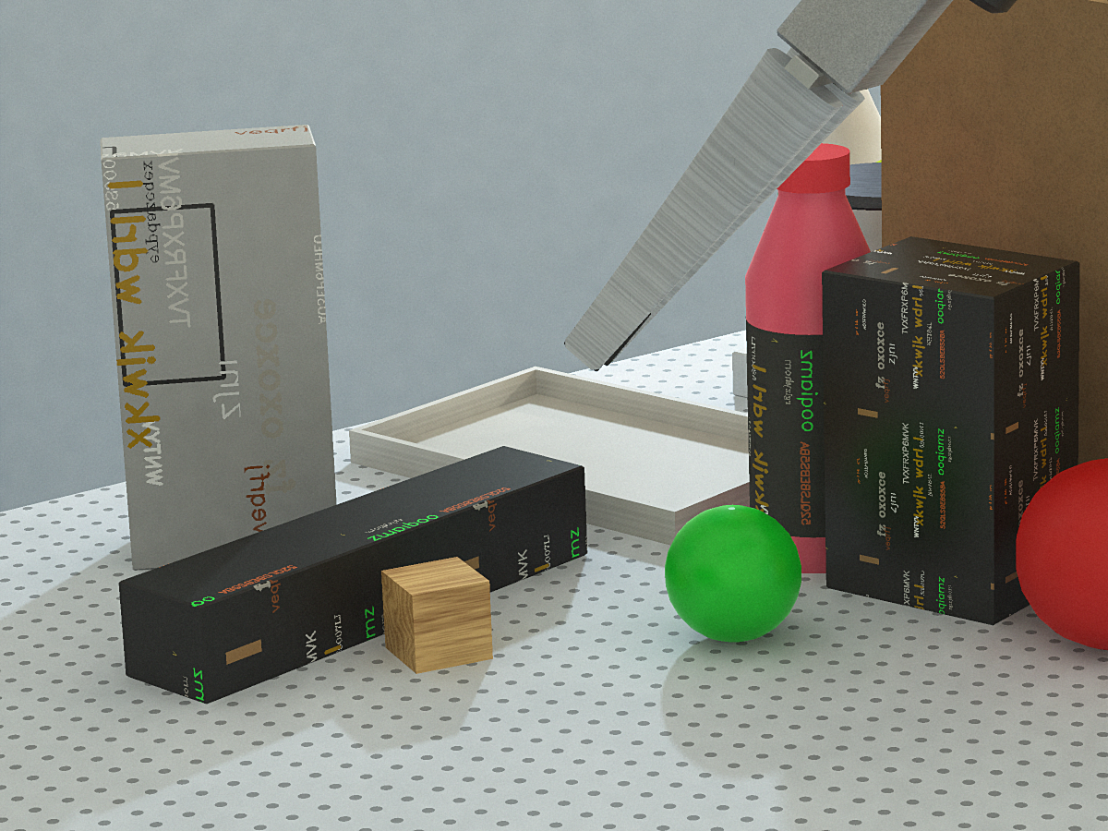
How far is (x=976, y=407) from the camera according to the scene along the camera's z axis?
127.5 centimetres

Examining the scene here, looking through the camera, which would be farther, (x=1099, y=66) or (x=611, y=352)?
(x=1099, y=66)

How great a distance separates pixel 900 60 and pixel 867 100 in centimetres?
49.5

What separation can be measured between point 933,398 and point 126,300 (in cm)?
32.0

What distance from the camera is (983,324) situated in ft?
4.144

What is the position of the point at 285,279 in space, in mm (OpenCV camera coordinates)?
(-106, -54, 1363)

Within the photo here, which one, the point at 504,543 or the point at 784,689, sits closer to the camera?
the point at 784,689

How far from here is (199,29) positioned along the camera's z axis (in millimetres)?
3720

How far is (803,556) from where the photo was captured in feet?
4.451

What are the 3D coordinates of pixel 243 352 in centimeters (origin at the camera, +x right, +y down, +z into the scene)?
(-12.3, -2.5, 137.0)

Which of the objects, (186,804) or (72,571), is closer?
(186,804)

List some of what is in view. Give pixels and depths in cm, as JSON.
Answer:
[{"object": "box", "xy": [337, 567], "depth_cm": 128.5}]

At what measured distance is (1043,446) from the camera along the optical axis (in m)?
1.303

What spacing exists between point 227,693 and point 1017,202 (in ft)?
1.220

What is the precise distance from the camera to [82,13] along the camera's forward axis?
12.168ft

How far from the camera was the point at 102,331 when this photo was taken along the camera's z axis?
381.4 centimetres

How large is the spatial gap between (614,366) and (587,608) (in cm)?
33.0

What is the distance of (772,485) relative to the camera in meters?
1.355
